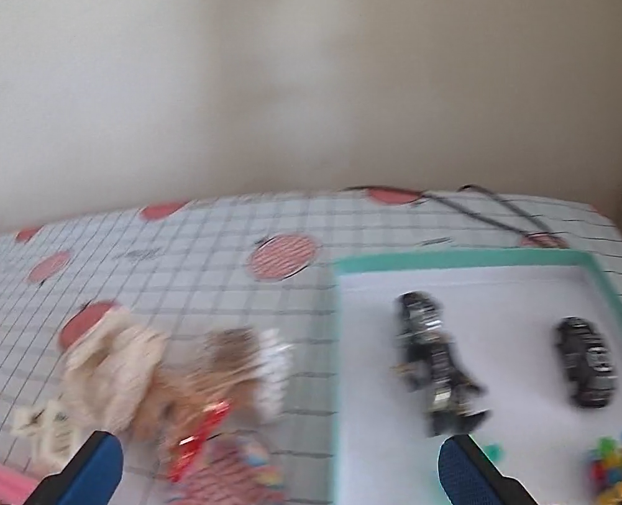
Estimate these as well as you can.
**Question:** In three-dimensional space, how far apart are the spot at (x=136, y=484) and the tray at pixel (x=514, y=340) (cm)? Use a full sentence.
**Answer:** The vector from the spot at (x=136, y=484) to the tray at pixel (x=514, y=340) has a length of 28.5 cm.

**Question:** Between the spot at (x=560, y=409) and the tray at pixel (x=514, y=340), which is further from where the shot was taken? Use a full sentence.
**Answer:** Checking the tray at pixel (x=514, y=340) against the spot at (x=560, y=409), the farther from the camera turns out to be the tray at pixel (x=514, y=340).

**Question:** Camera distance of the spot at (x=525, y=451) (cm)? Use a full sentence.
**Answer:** Relative to the camera, the spot at (x=525, y=451) sits at a depth of 18.4 cm.

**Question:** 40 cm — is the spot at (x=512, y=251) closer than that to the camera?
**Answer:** Yes.

